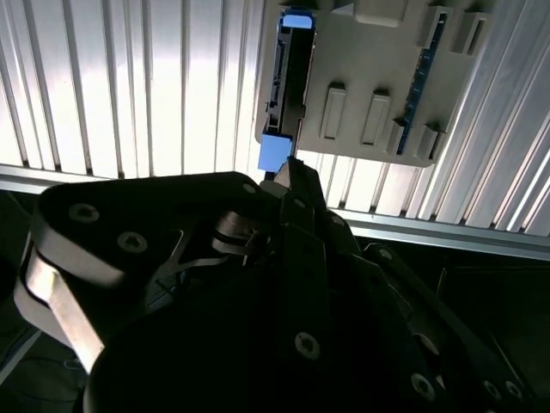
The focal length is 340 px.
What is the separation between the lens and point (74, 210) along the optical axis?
0.08 meters

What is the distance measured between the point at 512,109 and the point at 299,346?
16.26 inches

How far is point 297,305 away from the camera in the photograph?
0.245 ft

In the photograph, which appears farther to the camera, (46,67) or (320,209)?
(46,67)

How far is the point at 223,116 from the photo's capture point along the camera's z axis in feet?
1.25

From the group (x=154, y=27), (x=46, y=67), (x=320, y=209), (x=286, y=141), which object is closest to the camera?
(x=320, y=209)

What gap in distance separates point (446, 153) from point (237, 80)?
0.25m

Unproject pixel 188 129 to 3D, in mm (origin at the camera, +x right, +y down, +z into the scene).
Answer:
(-98, -86, 391)

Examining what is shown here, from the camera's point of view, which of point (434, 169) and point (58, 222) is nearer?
point (58, 222)

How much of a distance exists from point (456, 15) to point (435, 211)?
0.726 feet

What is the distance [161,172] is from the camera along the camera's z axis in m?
0.42

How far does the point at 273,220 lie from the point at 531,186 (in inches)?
16.81

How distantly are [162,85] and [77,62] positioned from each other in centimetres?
9.2

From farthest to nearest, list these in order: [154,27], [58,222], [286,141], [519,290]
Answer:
[519,290], [154,27], [286,141], [58,222]

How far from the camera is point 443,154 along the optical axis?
39.2 cm

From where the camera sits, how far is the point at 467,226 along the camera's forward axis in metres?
0.44

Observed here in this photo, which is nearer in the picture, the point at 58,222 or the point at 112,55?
the point at 58,222

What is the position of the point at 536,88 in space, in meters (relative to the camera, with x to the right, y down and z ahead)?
(0.276, -0.122, 0.354)

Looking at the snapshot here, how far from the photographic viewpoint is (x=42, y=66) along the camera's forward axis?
0.36m

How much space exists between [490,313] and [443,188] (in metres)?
1.01

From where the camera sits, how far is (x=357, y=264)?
0.323 feet

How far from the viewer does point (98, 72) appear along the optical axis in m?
0.36

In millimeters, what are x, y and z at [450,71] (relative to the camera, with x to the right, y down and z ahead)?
(179, -134, 342)
